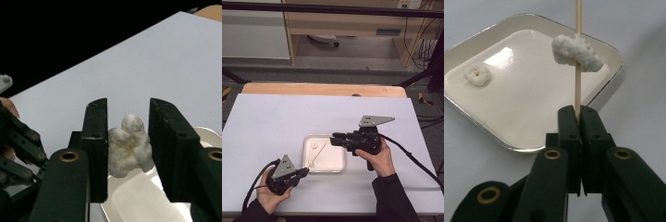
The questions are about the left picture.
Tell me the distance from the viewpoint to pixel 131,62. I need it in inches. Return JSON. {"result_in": 18.8}
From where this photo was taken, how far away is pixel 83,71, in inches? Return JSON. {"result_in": 20.3}
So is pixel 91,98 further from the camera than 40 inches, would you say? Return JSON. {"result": false}
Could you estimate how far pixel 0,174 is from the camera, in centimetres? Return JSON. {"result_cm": 21.7}
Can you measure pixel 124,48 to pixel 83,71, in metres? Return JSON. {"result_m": 0.107}
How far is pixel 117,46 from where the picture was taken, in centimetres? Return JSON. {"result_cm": 55.7}
